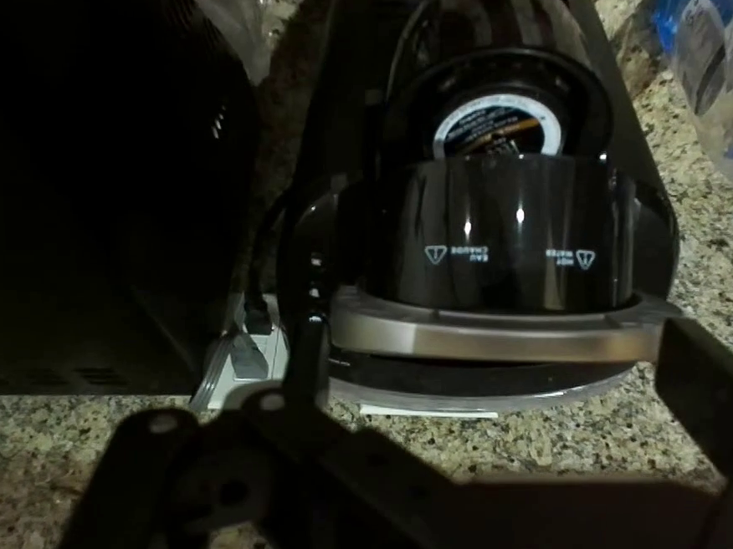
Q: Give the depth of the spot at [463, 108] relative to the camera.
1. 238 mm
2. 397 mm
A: 1. 238 mm
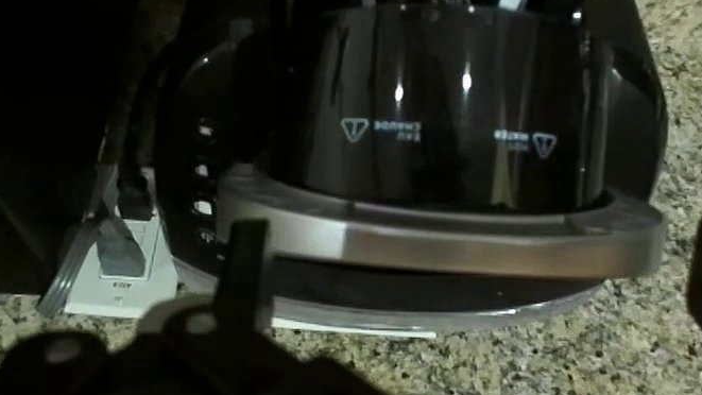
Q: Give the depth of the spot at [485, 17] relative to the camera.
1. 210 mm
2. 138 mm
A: 1. 210 mm
